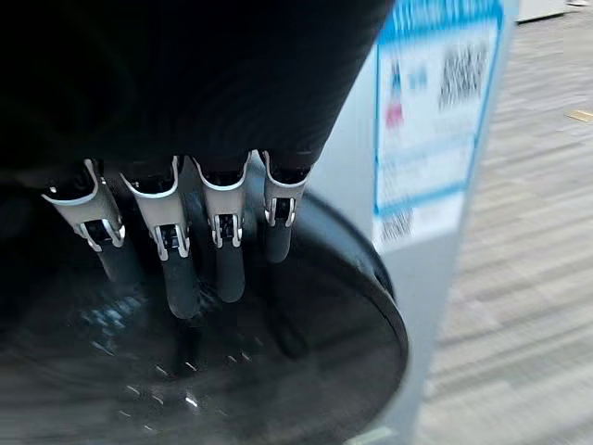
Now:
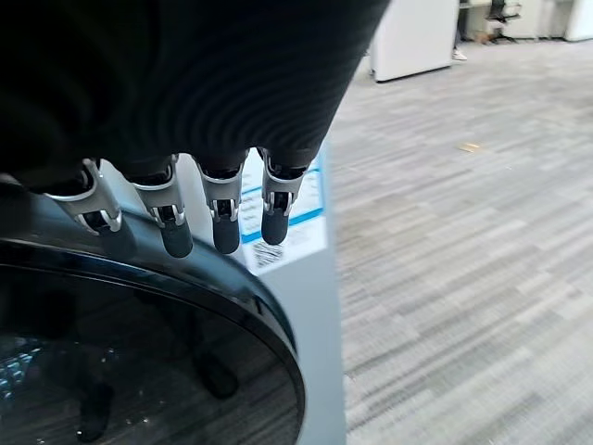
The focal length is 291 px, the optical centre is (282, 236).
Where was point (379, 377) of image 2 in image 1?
[449, 362]
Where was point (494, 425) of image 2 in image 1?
[575, 426]
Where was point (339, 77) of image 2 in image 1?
on the gripper
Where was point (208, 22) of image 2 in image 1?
on the gripper
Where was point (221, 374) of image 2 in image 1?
moved
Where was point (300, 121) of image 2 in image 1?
on the gripper
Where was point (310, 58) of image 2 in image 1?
on the gripper
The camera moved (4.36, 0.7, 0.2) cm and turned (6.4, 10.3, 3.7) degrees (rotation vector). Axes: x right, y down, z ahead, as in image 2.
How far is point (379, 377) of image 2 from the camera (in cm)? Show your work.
Same point in image 1: (449, 362)
Lens distortion: small
With the camera's turn undone = (449, 362) rotated by (-6.4, -10.3, -3.7) degrees = (400, 381)
Parallax in x = 400 − 379 = 21 px
Pixels from centre = 400 − 282 = 118 px
Depth = (focal length × move right − pixels from centre × move ahead) ÷ parallax = (291 × 4.36 − 118 × 0.2) ÷ 21 = (1268.76 − 23.6) ÷ 21 = 1245.16 ÷ 21 = 59.3 cm
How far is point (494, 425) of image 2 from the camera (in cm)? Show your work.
Same point in image 1: (575, 426)
Lens distortion: too large to triangulate
Depth ≈ 50.3 cm
